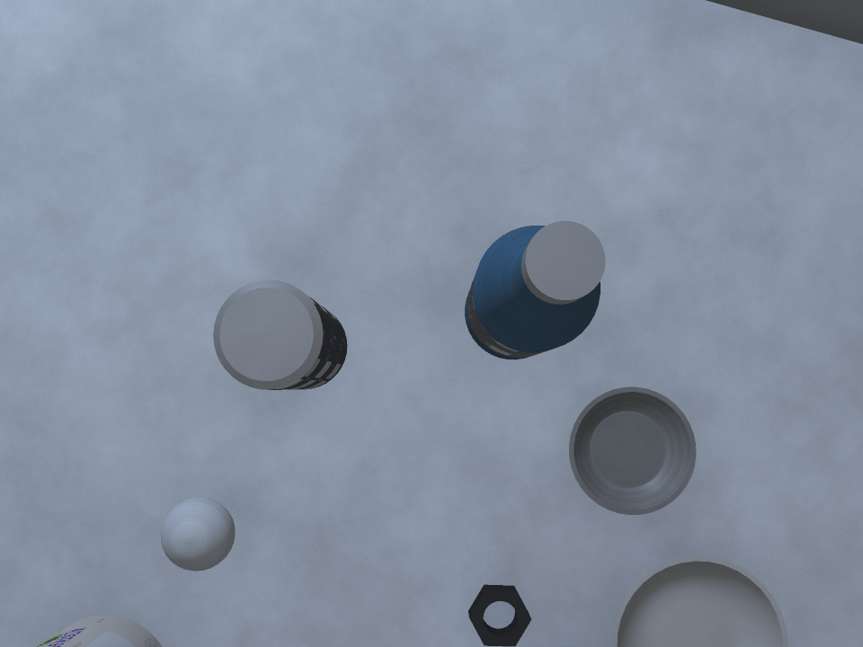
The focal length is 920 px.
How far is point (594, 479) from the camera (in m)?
0.560
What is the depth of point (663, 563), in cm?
53.9
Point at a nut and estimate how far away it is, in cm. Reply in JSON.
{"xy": [506, 633], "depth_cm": 54.8}
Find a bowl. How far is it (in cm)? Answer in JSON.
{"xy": [632, 450], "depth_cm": 56.5}
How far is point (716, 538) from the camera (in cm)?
56.5
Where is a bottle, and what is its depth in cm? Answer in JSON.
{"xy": [535, 289], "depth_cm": 34.9}
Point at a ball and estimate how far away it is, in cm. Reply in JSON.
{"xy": [198, 534], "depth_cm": 52.4}
